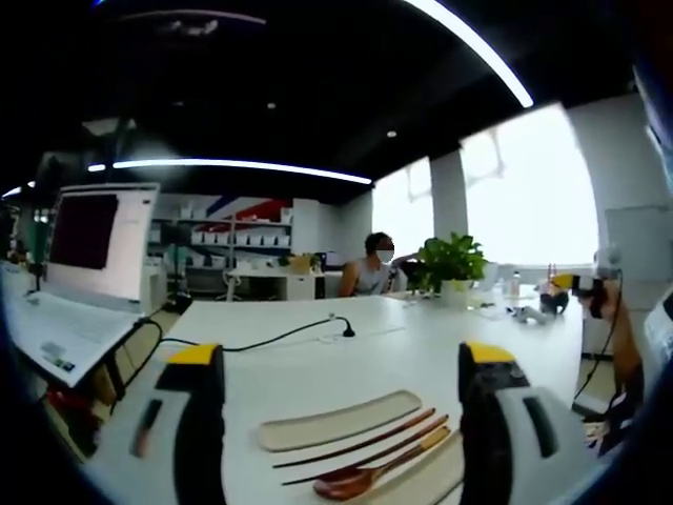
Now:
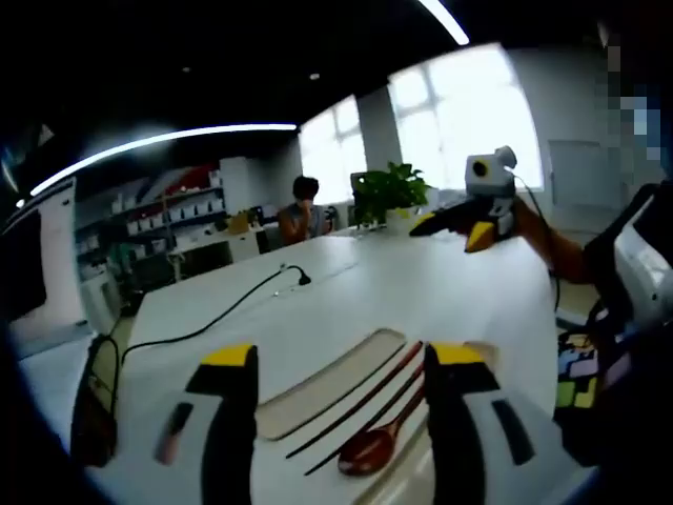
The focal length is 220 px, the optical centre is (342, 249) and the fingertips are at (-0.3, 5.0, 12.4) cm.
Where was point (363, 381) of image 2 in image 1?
[369, 429]
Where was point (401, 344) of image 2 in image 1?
[415, 407]
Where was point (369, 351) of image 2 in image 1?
[384, 407]
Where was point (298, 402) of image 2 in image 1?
[303, 429]
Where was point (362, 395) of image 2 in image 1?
[363, 440]
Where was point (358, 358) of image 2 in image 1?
[371, 410]
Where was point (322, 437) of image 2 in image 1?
[314, 461]
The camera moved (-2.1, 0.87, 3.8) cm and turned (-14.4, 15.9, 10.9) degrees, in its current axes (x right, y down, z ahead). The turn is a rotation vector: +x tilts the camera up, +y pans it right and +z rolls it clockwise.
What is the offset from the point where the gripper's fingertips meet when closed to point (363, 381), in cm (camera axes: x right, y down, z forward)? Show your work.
In image 1: (369, 429)
Lens distortion: too large to triangulate
Depth ≈ 23.9 cm
Right of the camera ≈ 2.6 cm
Down from the camera ≈ 16.4 cm
Offset = (right, down, depth) - fingertips = (2.6, 16.4, 23.9) - (-0.3, 5.0, 12.4) = (2.9, 11.4, 11.5) cm
Is that point where the fingertips would close? no
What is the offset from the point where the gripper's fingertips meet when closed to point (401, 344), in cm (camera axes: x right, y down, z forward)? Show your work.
In image 1: (415, 407)
Lens distortion: too large to triangulate
Depth ≈ 29.6 cm
Right of the camera ≈ 8.6 cm
Down from the camera ≈ 14.0 cm
Offset = (right, down, depth) - fingertips = (8.6, 14.0, 29.6) - (-0.3, 5.0, 12.4) = (8.9, 9.0, 17.2) cm
Is that point where the fingertips would close? no
